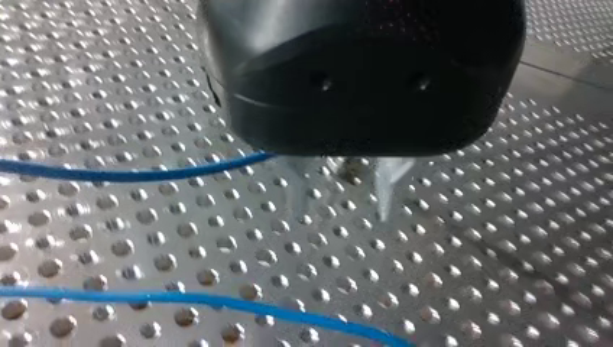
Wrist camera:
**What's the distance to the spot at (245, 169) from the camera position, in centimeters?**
24.6 centimeters, roughly.

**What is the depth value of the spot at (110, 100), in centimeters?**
It's roughly 25.9 centimeters from the lens.

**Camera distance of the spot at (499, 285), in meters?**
The spot at (499, 285) sits about 0.226 meters away.

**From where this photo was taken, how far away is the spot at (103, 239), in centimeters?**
Roughly 19.7 centimeters from the viewpoint.

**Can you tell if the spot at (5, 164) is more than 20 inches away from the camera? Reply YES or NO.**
NO

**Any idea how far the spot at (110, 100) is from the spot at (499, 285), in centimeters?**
Best guess: 23.9 centimeters.

